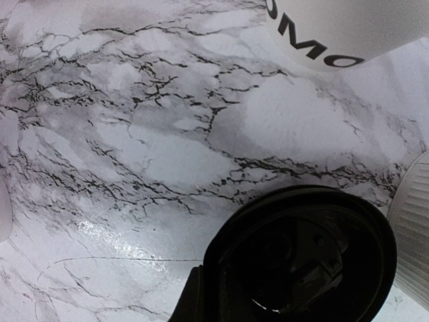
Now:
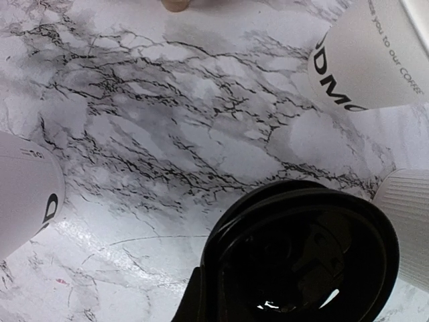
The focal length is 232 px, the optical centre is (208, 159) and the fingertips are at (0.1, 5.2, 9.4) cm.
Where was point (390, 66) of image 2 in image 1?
out of view
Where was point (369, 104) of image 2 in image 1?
[359, 50]
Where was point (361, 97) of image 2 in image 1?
[341, 39]
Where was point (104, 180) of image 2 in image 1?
[37, 197]
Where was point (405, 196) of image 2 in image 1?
out of view
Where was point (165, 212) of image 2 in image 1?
[94, 231]
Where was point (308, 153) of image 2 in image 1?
[278, 140]
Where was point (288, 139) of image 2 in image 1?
[242, 124]
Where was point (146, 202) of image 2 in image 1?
[75, 219]
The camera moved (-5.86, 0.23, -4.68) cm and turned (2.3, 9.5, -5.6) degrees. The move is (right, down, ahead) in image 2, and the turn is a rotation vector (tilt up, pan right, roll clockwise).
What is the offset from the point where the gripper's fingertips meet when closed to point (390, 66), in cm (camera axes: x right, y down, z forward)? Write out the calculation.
Same point in image 1: out of view, so can't triangulate
Depth by eye ~ 8.3 cm
Right of the camera ~ 8.9 cm
Down from the camera ~ -4.6 cm
Offset = (right, down, depth) - fingertips = (8.9, -4.6, 8.3) - (0.1, 5.2, 9.4) = (8.8, -9.8, -1.1) cm
Between the fingers? no
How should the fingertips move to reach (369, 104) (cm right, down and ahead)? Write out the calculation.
Same point in image 1: (359, 50)
Lens distortion: too large to triangulate
Depth by eye ~ 12.7 cm
Right of the camera ~ 10.7 cm
Down from the camera ~ -3.6 cm
Offset = (right, down, depth) - fingertips = (10.7, -3.6, 12.7) - (0.1, 5.2, 9.4) = (10.6, -8.8, 3.3) cm
Between the fingers? no
